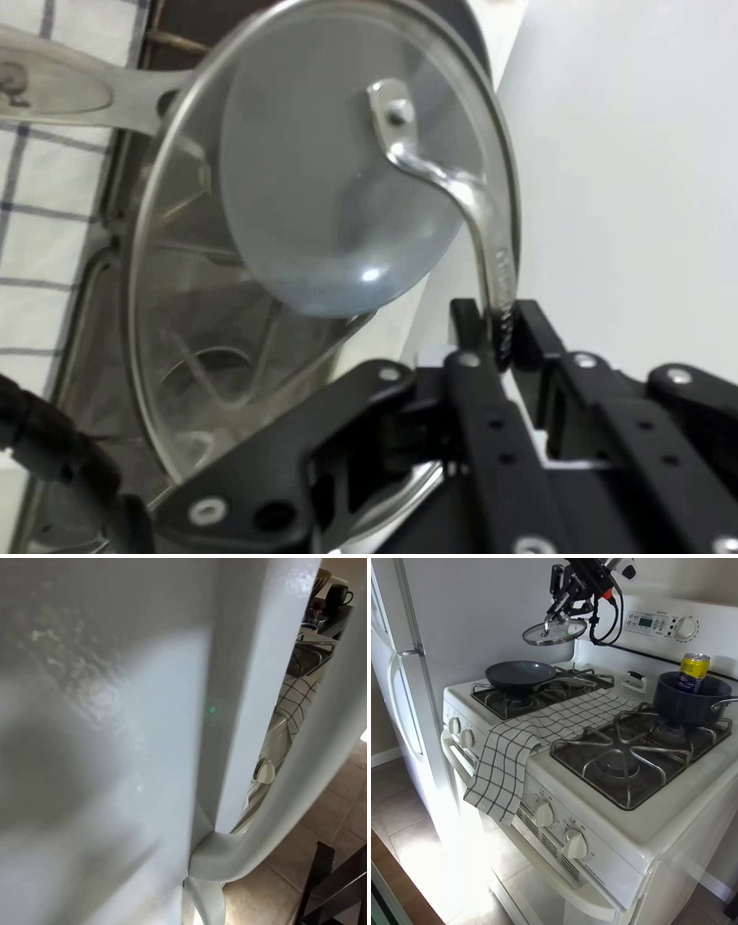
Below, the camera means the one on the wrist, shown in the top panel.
Is the gap between the camera and the spot at pixel (261, 505) smaller than 10 cm?
Yes
distance from camera to the spot at pixel (630, 75)?
Depth: 46.8 cm.
Depth check: is the spot at pixel (515, 96) in front of the spot at pixel (0, 161) from the camera's point of view?
No
Please report the distance between the lens and the spot at pixel (116, 157).
About 30.3 cm.
I need the actual distance from the spot at pixel (59, 218) to the spot at pixel (70, 386), not the on-screen one.
They're about 10.2 cm apart.
